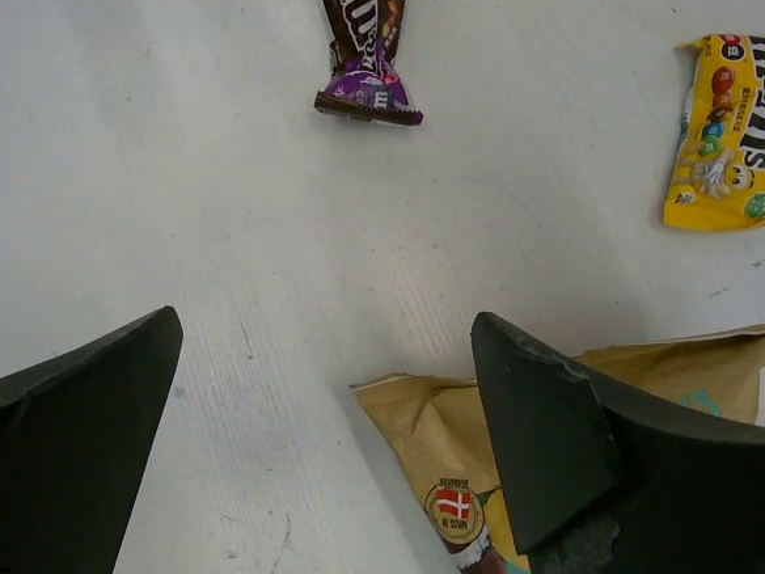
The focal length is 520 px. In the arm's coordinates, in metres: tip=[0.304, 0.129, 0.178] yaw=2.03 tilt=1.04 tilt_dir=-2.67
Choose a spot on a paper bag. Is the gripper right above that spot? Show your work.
Paper bag: pixel (429, 417)
Going straight down, the gripper lands at: (337, 334)
Offset right in the image ≈ 0.048 m
Offset up in the image ≈ -0.042 m
Image right, in the arm's axes = (cos(yaw), sin(yaw)) = (cos(2.03), sin(2.03)) = (-0.443, 0.896)
Image up, in the arm's axes = (-sin(yaw), cos(yaw)) = (-0.896, -0.443)
Move = offset right × image right + offset up × image up = 0.048 × (-0.443, 0.896) + (-0.042) × (-0.896, -0.443) = (0.016, 0.062) m
Target = tip + move = (0.304, 0.129) + (0.016, 0.062) = (0.320, 0.191) m
Distance to move = √(0.016² + 0.062²) = 0.064 m
Lined up (within 0.02 m)? 0.064 ≥ 0.02, so no
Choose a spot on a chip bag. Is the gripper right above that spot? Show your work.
Chip bag: pixel (717, 190)
Going straight down, the gripper lands at: (337, 334)
Offset right in the image ≈ 0.219 m
Offset up in the image ≈ 0.085 m
Image right, in the arm's axes = (cos(yaw), sin(yaw)) = (cos(2.03), sin(2.03)) = (-0.443, 0.896)
Image up, in the arm's axes = (-sin(yaw), cos(yaw)) = (-0.896, -0.443)
Move = offset right × image right + offset up × image up = 0.219 × (-0.443, 0.896) + 0.085 × (-0.896, -0.443) = (-0.173, 0.159) m
Target = tip + move = (0.304, 0.129) + (-0.173, 0.159) = (0.131, 0.288) m
Distance to move = √((-0.173)² + 0.159²) = 0.235 m
Lined up (within 0.02 m)? 0.235 ≥ 0.02, so no
